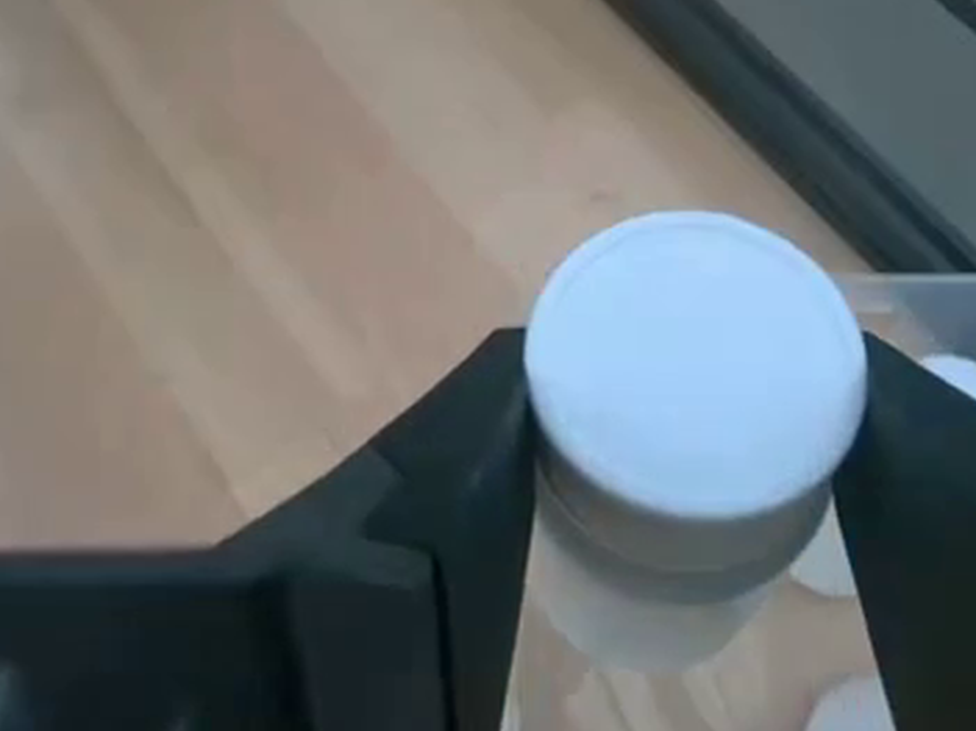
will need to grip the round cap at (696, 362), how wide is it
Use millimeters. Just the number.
34

